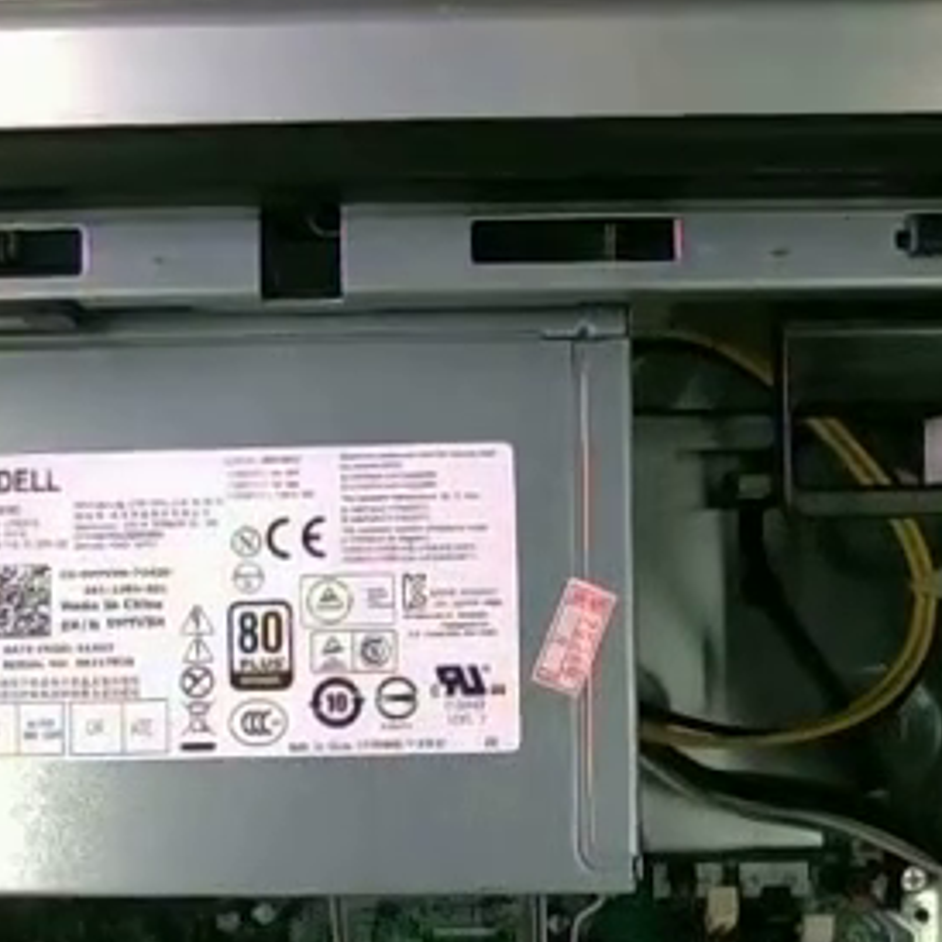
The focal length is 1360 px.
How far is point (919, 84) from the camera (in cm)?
35.0
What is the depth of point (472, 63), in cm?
35.1
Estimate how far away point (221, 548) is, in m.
0.188
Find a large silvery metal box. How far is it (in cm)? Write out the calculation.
Pixel: (177, 606)
Opposite edges: (147, 325), (158, 893)
Span in the image = sqrt((158 - 147)^2 + (893 - 325)^2) = 568 px
Physical span ≈ 7.9 cm
Depth = focal length * physical span / span in the image = 1360 * 7.9 / 568 = 18.9 cm
